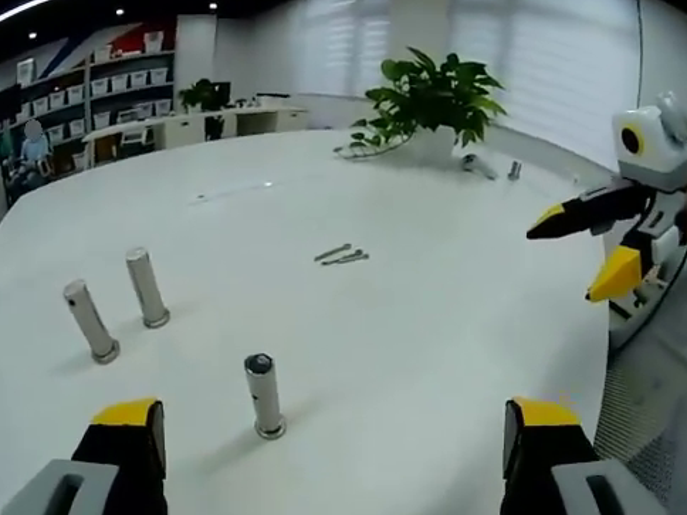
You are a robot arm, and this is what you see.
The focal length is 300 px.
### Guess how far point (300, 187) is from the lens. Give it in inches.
Roughly 20.8 inches.

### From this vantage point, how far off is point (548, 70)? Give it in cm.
Roughly 157.9 centimeters.

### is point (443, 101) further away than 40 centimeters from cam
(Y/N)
Y.

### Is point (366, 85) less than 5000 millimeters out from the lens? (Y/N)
Y.

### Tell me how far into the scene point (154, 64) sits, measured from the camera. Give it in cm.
Roughly 334.2 centimeters.

